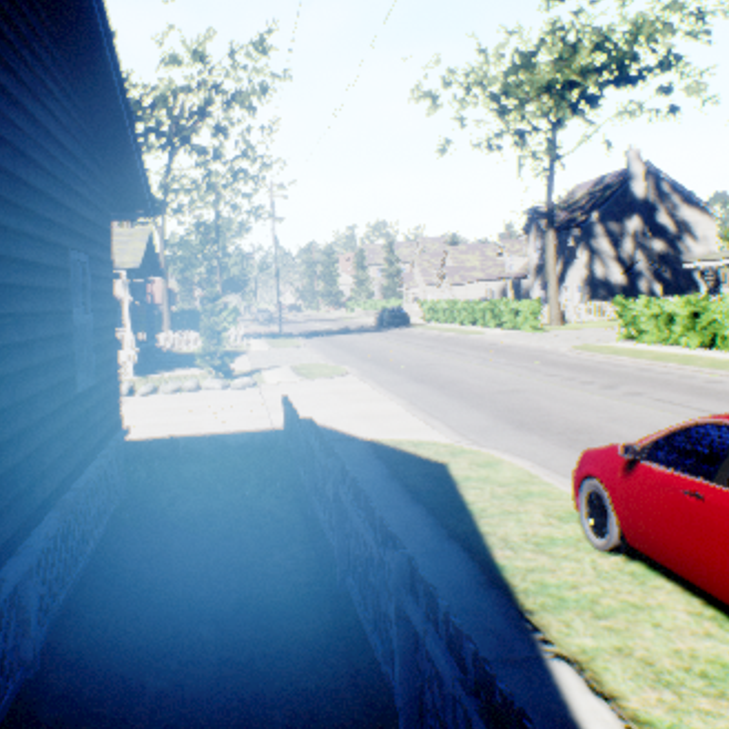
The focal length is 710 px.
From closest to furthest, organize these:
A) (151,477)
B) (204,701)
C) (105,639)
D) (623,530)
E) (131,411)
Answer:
1. (204,701)
2. (105,639)
3. (623,530)
4. (151,477)
5. (131,411)

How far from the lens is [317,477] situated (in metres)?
8.99

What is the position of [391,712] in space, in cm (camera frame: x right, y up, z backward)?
(13, -227, -512)

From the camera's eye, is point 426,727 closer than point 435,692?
No

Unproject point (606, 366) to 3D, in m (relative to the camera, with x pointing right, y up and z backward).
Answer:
(7.55, 0.09, -24.33)

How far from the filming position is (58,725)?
16.6ft

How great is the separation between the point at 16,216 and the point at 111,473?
5.38m

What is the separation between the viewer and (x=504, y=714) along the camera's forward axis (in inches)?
119

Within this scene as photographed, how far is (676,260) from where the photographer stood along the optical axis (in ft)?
186

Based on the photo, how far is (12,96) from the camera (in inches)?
213

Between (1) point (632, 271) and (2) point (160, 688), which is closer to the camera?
(2) point (160, 688)

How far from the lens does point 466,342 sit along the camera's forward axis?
3734 centimetres

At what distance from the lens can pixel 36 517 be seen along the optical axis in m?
5.85

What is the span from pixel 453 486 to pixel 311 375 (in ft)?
49.4

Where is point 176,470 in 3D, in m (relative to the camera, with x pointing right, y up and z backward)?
(-3.31, -1.81, -12.25)

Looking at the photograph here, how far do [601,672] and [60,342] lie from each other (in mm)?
5388

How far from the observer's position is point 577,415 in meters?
15.8

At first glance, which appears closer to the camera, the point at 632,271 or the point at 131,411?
the point at 131,411

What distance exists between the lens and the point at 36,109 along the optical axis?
6.18 metres

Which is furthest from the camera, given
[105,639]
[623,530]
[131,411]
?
[131,411]

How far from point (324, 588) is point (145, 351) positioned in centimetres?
2598

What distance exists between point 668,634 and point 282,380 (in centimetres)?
1894

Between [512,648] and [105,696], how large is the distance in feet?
10.1
